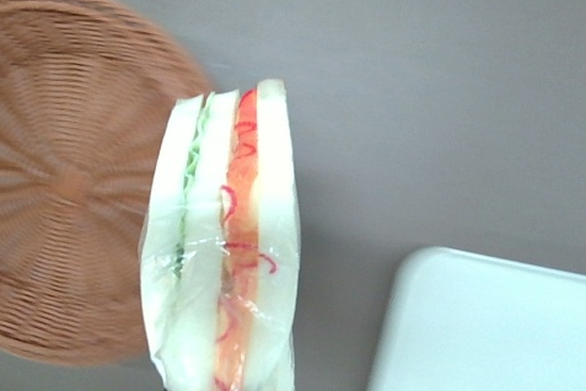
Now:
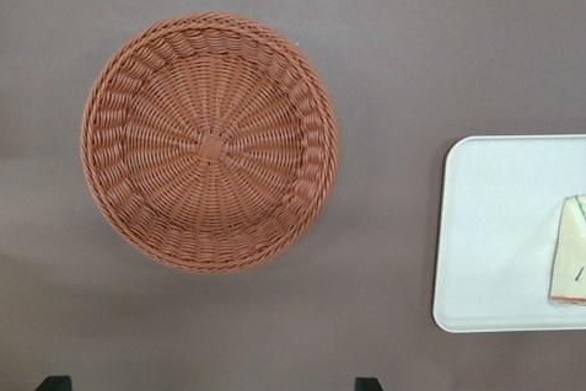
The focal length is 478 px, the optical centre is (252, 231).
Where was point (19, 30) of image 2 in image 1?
out of view
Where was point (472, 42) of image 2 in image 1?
[473, 112]
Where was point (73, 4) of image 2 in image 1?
out of view
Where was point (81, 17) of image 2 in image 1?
out of view
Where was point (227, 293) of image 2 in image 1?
[74, 384]
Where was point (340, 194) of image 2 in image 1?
hidden
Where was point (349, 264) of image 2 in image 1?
hidden
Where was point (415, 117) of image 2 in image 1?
[373, 202]
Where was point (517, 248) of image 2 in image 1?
out of view
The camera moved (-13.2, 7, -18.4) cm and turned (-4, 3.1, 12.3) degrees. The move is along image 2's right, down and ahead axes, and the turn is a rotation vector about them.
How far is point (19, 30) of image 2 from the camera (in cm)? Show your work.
Match in image 1: out of view, so can't triangulate
Estimated depth ≈ 56.0 cm
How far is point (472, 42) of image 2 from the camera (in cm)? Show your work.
Match in image 1: (473, 112)
Lens distortion: small
With the camera's turn undone = (473, 112) rotated by (4, -3.1, -12.3) degrees = (414, 37)
Parallax in x = 414 − 472 = -58 px
Pixels from centre = 414 − 252 = 162 px
Depth = (focal length × move right − pixels from centre × move ahead) / parallax = (478 × (-13.2) − 162 × (-18.4)) / (-58) = (-6309.6 − (-2980.8)) / (-58) = -3328.8 / (-58) = 57.4 cm
